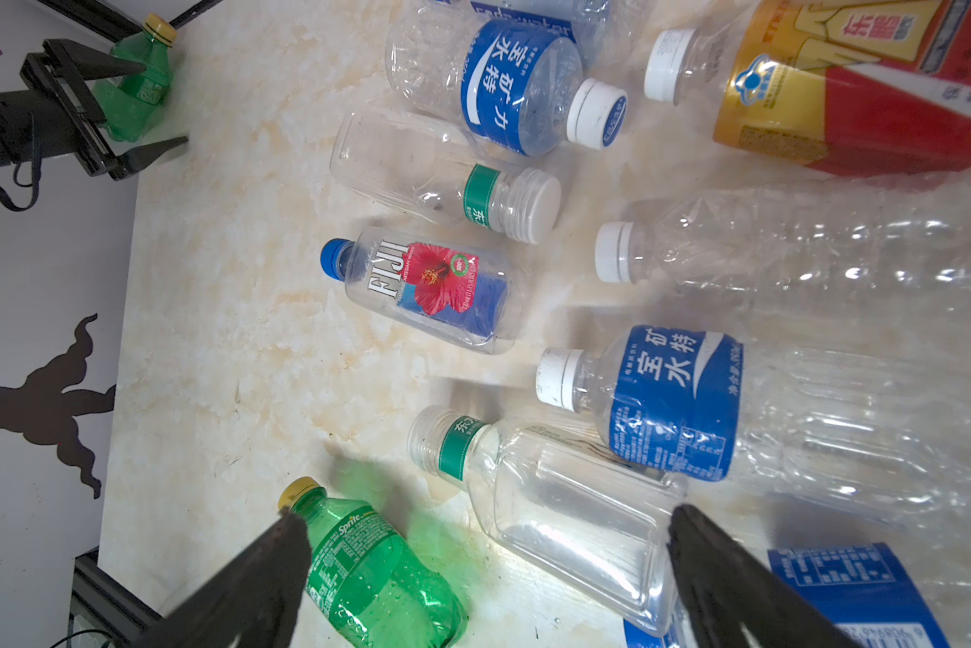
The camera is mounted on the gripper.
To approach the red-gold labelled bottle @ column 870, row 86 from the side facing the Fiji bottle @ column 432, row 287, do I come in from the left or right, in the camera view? Left.
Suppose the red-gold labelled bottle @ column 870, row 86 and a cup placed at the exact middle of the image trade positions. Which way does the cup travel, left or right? Right.
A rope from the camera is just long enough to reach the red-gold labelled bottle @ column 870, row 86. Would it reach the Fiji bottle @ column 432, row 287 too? No.
